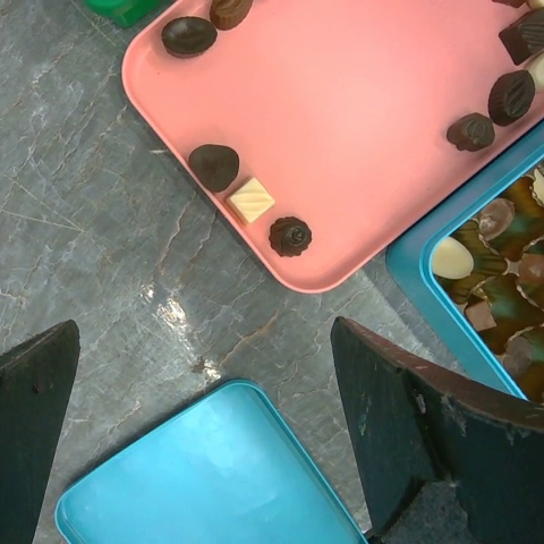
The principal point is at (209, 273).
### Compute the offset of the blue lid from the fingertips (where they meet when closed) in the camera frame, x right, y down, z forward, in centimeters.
(1.1, 13.5, 18.7)

